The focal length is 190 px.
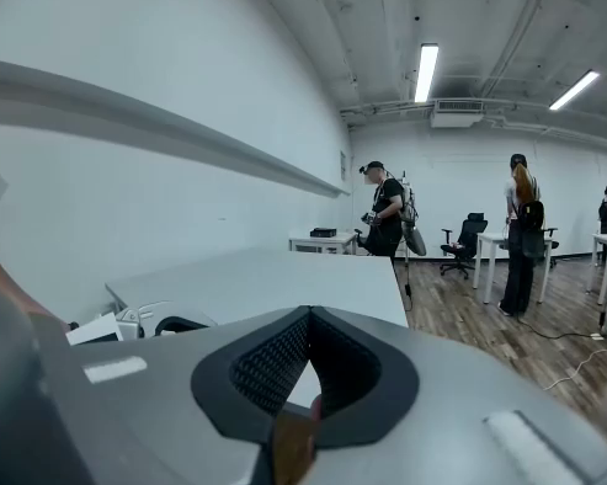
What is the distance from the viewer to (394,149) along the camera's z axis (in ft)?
10.447

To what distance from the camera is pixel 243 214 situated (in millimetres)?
1300

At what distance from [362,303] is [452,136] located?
4095mm

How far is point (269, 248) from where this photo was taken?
1.579m

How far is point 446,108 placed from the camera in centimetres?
211.5

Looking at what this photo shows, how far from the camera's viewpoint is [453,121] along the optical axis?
2313mm

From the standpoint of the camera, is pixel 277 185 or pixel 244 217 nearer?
pixel 244 217

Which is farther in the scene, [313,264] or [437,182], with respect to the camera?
[437,182]

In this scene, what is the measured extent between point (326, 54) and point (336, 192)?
7.168 ft

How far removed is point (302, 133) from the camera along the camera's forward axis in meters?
1.695

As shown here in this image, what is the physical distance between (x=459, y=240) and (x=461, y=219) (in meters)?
0.615

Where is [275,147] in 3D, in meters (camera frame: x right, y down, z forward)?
(-0.228, -0.733, 1.319)

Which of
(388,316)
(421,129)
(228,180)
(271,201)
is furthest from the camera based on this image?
(421,129)

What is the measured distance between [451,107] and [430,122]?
2.128 ft

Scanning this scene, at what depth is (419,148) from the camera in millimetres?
2966

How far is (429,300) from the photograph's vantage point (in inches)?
72.84

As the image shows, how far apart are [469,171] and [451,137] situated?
2.535 feet

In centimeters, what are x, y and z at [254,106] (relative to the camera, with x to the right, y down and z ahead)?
(-35.4, -92.3, 106.3)

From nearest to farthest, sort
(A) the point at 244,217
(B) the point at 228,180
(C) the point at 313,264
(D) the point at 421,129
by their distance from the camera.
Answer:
(C) the point at 313,264
(B) the point at 228,180
(A) the point at 244,217
(D) the point at 421,129

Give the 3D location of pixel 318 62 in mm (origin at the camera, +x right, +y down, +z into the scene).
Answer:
(162, -2354, 1779)

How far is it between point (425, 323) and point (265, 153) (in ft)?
6.540

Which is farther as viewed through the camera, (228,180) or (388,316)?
(228,180)

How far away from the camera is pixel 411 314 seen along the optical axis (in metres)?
1.662
